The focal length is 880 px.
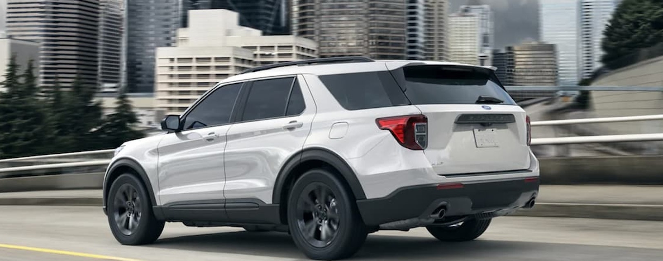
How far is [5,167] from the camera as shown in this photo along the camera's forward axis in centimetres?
2477

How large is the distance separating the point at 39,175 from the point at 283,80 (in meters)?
17.6

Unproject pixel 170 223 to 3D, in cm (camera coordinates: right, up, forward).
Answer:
(-238, -137, 1290)

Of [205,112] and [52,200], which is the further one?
[52,200]

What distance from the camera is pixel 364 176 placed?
6.93 meters

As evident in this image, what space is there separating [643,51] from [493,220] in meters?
59.2

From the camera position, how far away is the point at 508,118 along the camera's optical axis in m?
7.46

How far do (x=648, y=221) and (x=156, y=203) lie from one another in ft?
18.6

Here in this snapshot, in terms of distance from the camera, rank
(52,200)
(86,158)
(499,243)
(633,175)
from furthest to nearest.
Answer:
1. (86,158)
2. (52,200)
3. (633,175)
4. (499,243)

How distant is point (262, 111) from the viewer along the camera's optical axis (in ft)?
26.5

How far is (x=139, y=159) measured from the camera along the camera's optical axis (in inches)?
369

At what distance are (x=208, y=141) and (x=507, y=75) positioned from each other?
774 cm

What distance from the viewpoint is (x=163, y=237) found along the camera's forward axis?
10.5 metres

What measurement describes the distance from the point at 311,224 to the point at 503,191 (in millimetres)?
1614

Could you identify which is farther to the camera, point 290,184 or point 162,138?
point 162,138

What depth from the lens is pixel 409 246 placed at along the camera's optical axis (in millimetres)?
8505

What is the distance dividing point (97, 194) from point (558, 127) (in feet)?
32.0

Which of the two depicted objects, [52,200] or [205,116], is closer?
[205,116]

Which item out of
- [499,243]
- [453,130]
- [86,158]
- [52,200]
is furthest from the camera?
[86,158]

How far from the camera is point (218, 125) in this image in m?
8.51

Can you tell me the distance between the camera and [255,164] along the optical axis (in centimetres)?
791

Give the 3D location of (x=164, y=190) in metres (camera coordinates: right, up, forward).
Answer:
(-1.72, -0.61, 8.99)

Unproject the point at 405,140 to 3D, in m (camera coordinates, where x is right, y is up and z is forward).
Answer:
(0.57, -0.08, 6.83)
